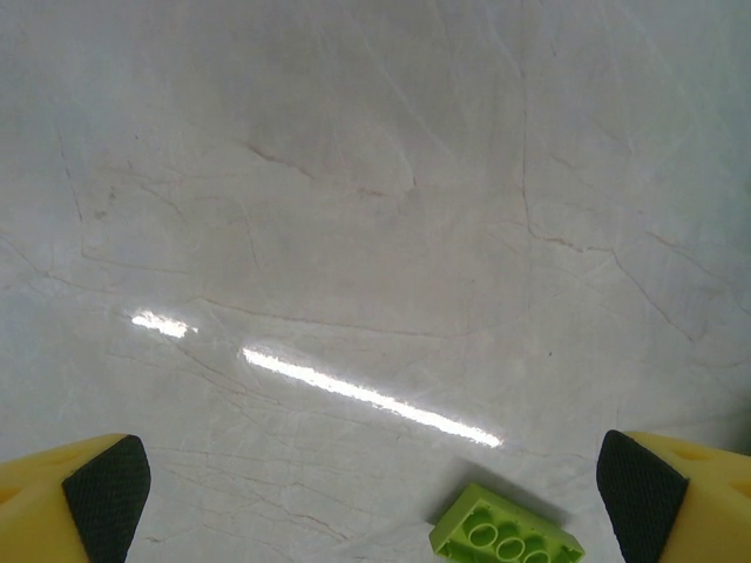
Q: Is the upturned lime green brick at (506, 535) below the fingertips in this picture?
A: Yes
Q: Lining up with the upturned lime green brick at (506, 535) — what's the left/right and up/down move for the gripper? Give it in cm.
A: Right 5.7 cm; down 10.8 cm
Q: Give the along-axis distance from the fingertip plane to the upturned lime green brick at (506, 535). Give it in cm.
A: 5.8 cm
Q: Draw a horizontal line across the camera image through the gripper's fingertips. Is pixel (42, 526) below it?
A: Yes
